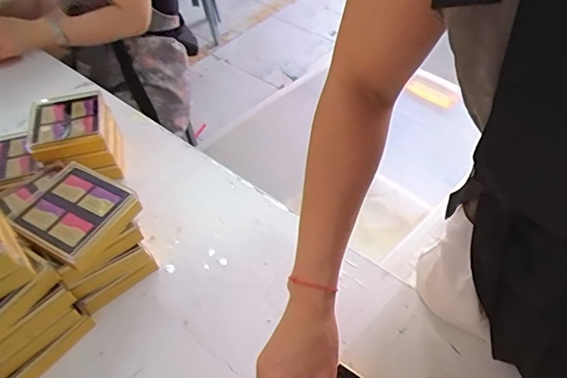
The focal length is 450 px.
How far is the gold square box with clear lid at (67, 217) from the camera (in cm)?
51.0
